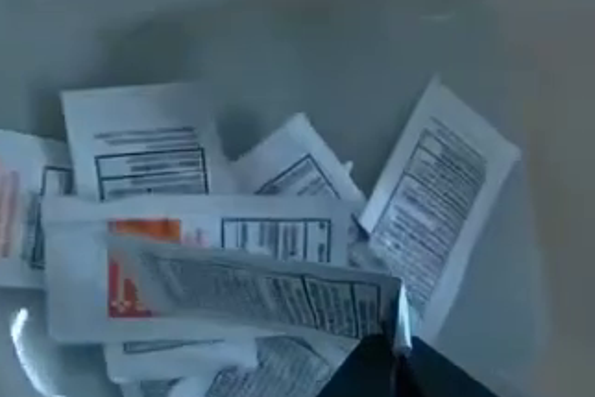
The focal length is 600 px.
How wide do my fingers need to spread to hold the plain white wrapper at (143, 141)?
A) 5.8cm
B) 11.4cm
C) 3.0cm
C
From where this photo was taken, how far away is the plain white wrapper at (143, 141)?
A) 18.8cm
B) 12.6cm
B
